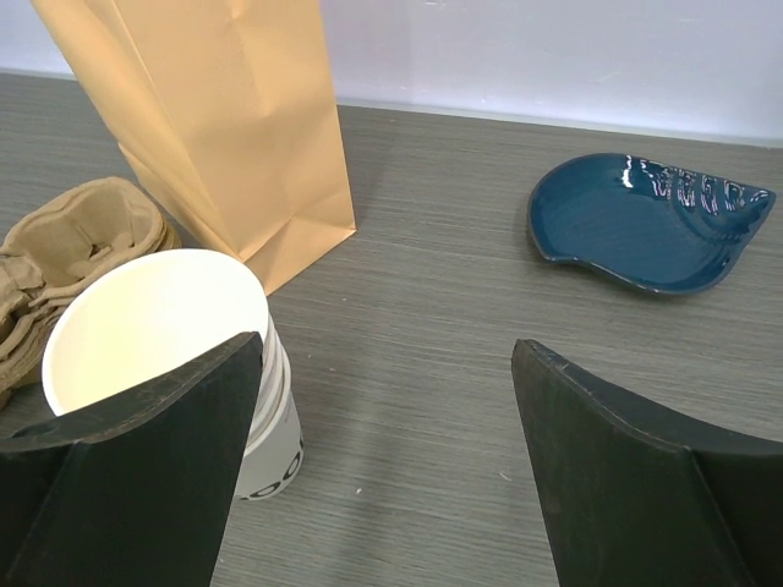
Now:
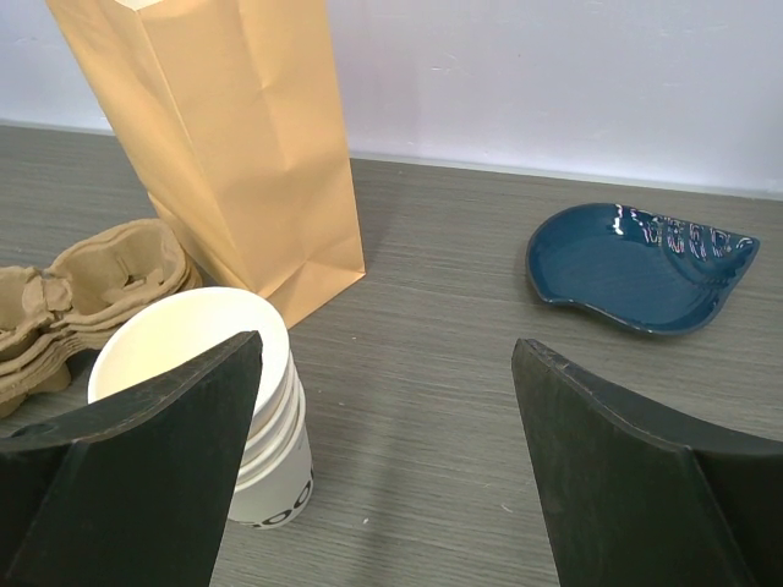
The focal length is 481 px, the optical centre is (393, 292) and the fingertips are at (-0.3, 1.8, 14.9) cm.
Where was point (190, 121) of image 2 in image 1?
[149, 58]
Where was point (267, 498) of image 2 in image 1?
[253, 473]
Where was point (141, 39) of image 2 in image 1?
out of view
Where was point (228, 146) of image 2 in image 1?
[196, 88]
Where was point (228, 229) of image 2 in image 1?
[203, 184]
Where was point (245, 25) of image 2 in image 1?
out of view
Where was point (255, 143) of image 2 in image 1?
[227, 85]
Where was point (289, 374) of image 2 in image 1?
[271, 343]
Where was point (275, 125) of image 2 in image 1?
[250, 64]
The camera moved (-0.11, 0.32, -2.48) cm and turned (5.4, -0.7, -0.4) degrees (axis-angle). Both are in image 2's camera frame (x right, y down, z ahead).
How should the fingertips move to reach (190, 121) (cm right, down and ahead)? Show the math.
Same point in image 1: (149, 58)
Lens distortion: small
Without the rotation = (149, 58) rotated by (-5.4, 0.7, 0.4) degrees = (167, 111)
Disparity in x = 167 − 190 = -23 px
Pixels from centre = 167 − 393 = -226 px
Depth = (focal length × move right − pixels from centre × move ahead) / disparity = (481 × (-0.11) − (-226) × (-2.48)) / (-23) = (-52.91 − 560.48) / (-23) = -613.39 / (-23) = 26.7 cm
Right of the camera ≈ -11.4 cm
Down from the camera ≈ -9.6 cm
Offset = (right, down, depth) − fingertips = (-11.4, -9.6, 26.7) − (-0.3, 1.8, 14.9) = (-11.1, -11.4, 11.8) cm
If I closed now, would that point be between the fingertips? no
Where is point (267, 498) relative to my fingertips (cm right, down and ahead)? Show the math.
Same point in image 1: (253, 473)
Lens distortion: small
Without the rotation = (253, 473) rotated by (-5.4, 0.7, 0.4) degrees = (252, 525)
Disparity in y = 525 − 498 = 27 px
Pixels from centre = 525 − 292 = 233 px
Depth = (focal length × move down − pixels from centre × move ahead) / disparity = (481 × 0.32 − 233 × (-2.48)) / 27 = (153.92 − (-577.84)) / 27 = 731.76 / 27 = 27.1 cm
Right of the camera = (x − centre x) × depth / focal length = (267 − 393) × 27.1 / 481 = -7.1 cm
Down from the camera = (y − centre y) × depth / focal length = (498 − 292) × 27.1 / 481 = 11.6 cm
Offset = (right, down, depth) − fingertips = (-7.1, 11.6, 27.1) − (-0.3, 1.8, 14.9) = (-6.8, 9.8, 12.2) cm
If I closed now, would that point be between the fingertips? no
